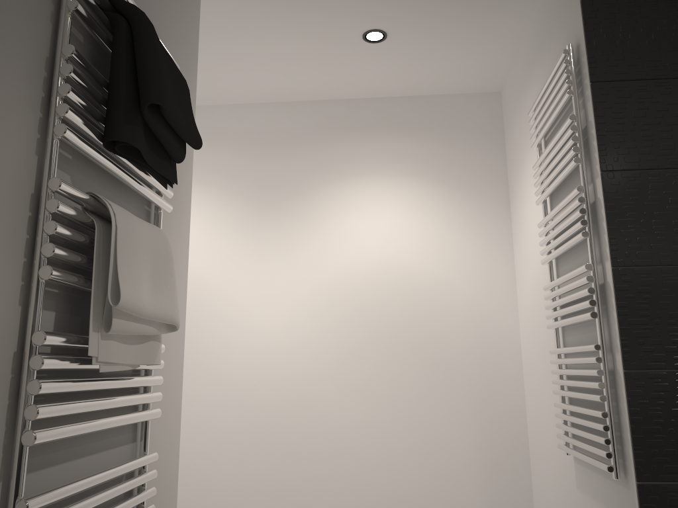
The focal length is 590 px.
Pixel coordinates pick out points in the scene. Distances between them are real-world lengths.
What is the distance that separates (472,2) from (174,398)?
1.81 metres

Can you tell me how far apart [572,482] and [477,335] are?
2.78 ft

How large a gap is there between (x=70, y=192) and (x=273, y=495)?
2.17 meters

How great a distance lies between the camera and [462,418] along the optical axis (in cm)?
270

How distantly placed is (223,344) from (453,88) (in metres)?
1.73

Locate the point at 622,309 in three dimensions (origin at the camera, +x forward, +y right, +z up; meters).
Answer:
(1.60, 0.77, -0.21)

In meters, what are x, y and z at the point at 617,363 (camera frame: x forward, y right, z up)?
(1.60, 0.76, -0.35)

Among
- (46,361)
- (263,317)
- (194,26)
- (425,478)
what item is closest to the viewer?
(46,361)

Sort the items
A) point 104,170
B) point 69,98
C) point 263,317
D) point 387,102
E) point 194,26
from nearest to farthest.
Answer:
point 69,98
point 104,170
point 194,26
point 263,317
point 387,102

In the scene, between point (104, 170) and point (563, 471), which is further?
point (563, 471)

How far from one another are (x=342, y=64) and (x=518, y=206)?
1055mm

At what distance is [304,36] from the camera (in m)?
2.51

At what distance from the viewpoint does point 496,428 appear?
268 centimetres

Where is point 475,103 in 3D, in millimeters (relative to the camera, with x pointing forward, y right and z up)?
(3034, 707, 679)

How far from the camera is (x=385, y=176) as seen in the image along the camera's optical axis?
2986mm

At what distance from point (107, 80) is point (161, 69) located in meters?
0.16

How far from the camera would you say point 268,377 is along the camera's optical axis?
9.22ft

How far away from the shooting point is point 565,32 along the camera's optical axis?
197 centimetres

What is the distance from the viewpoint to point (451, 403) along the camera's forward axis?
2717 mm

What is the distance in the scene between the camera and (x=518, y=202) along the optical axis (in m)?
2.73

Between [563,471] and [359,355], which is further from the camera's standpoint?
[359,355]

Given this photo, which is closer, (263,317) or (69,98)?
(69,98)

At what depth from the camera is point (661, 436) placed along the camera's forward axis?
5.00 feet
